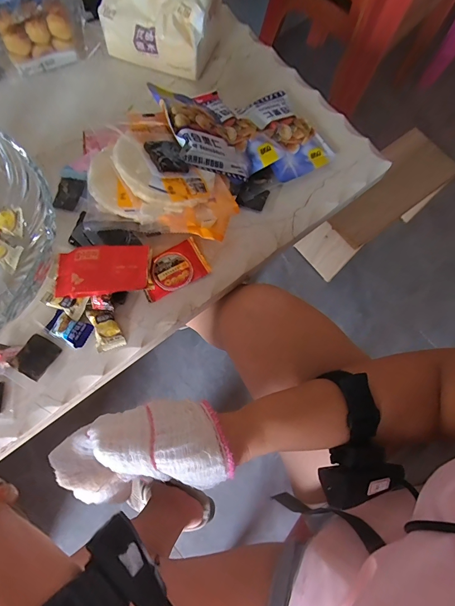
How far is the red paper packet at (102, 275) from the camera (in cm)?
34.9
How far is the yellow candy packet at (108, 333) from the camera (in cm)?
35.4
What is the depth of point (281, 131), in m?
0.402
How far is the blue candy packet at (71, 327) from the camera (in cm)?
35.0
